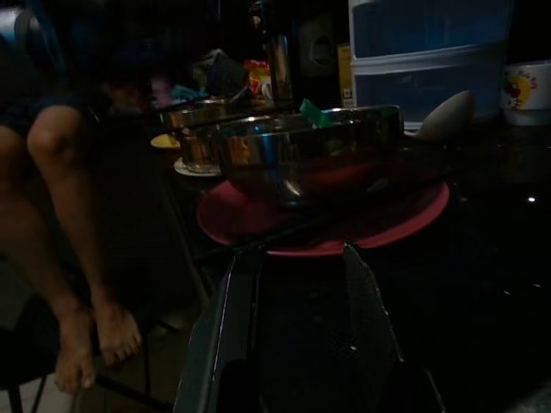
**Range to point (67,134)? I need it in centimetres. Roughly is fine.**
Approx. 87cm

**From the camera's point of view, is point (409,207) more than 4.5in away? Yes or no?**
Yes

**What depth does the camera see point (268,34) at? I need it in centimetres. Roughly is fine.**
Approx. 75cm

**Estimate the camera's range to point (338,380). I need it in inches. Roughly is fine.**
Approx. 6in

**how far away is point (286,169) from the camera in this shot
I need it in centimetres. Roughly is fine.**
Approx. 25cm

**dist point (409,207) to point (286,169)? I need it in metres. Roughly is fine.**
Approx. 0.10m

